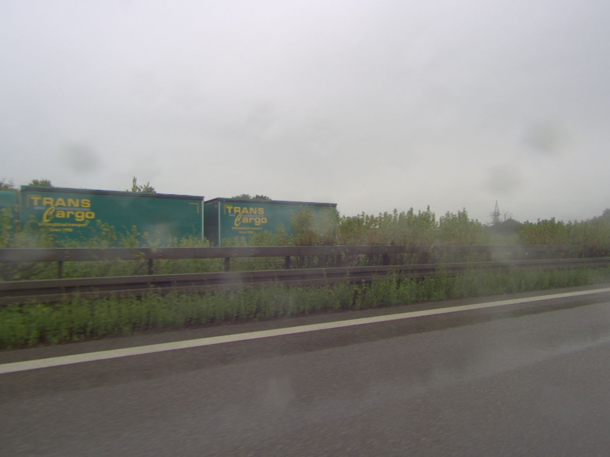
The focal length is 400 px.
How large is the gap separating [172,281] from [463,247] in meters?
7.68

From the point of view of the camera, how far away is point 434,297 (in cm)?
898

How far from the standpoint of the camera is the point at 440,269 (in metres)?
9.37

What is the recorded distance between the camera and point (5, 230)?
5.42 m

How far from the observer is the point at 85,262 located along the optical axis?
6186 mm

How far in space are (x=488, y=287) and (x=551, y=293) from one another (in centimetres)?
137

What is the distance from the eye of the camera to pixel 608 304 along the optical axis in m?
8.45

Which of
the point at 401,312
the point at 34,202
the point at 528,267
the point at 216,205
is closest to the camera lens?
the point at 401,312

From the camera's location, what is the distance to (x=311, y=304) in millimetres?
7390

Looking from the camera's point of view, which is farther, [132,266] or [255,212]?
[255,212]

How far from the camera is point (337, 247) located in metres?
8.27

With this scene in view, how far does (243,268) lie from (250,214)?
14488mm

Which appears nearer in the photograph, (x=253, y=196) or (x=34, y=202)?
(x=34, y=202)

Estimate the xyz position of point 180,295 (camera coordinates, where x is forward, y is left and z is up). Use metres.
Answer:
(6.13, 1.96, -1.01)

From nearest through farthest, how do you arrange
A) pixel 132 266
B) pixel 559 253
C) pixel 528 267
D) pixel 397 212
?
1. pixel 132 266
2. pixel 397 212
3. pixel 528 267
4. pixel 559 253

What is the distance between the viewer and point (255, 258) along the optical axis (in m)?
8.26

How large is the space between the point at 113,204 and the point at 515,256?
52.0 ft

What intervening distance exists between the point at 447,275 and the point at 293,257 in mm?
4041

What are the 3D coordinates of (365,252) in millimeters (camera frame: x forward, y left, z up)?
(9237, -1376, -528)

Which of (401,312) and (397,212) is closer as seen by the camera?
(401,312)

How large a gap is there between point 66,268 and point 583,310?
913cm

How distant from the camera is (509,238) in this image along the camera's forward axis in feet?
43.0

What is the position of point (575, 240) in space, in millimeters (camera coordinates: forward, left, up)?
(13639, -8783, -378)
